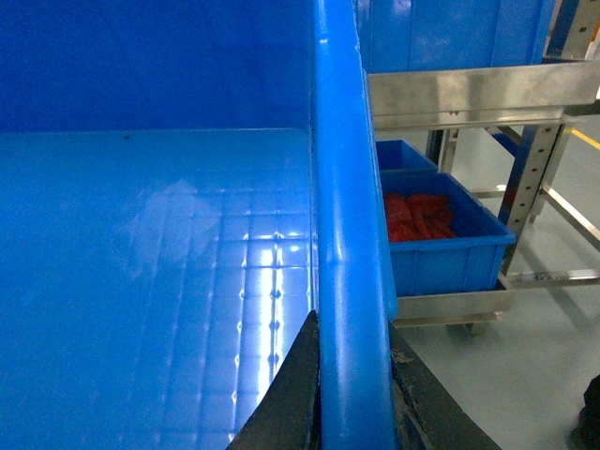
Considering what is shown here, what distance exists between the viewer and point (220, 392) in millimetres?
223

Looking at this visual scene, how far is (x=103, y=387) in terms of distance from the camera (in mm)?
226

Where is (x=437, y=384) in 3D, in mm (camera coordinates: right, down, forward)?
(26, 30, 75)

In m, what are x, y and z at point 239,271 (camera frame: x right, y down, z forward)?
(-0.046, 0.027, 0.259)

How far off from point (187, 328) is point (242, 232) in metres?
0.075

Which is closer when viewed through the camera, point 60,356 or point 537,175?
point 60,356

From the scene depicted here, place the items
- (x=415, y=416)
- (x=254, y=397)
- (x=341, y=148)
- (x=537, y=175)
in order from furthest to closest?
(x=537, y=175) → (x=254, y=397) → (x=341, y=148) → (x=415, y=416)

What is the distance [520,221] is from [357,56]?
3.645 feet

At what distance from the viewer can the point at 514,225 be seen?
1.071m

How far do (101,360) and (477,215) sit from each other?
1011mm

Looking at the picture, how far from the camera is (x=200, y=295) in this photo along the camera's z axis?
0.827 feet

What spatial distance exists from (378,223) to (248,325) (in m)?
0.168

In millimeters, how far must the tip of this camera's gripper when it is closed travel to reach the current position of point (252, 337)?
150

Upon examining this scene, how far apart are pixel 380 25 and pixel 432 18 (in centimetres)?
8.1

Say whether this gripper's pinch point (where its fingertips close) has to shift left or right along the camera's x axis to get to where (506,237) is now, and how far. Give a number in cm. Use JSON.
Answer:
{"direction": "right", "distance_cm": 47.2}

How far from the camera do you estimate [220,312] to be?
0.808ft

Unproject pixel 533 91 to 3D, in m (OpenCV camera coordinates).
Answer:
(0.401, -0.250, 0.664)

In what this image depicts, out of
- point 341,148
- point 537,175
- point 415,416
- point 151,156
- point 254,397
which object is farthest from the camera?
point 537,175

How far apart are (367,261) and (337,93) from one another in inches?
2.24

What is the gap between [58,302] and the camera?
0.252m

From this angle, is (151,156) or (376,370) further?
(151,156)

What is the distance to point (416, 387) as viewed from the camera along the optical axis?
0.075 meters

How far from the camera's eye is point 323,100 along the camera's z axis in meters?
0.115

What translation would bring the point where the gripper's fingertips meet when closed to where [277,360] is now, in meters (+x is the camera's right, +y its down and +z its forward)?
(-0.027, 0.056, 0.131)

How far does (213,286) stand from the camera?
25.5cm

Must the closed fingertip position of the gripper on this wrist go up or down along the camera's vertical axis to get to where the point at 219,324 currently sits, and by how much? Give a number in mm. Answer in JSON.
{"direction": "down", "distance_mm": 36}

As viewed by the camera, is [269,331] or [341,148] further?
[269,331]
